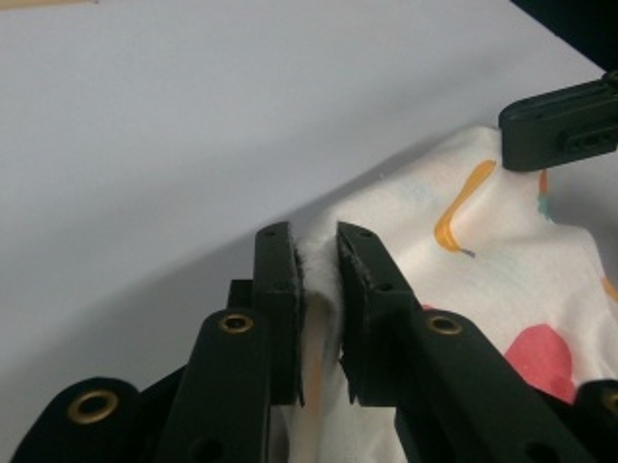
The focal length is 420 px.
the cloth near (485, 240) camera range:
17.2 centimetres
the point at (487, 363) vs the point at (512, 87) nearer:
the point at (487, 363)
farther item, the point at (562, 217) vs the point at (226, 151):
the point at (562, 217)
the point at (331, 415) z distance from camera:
8.6 centimetres
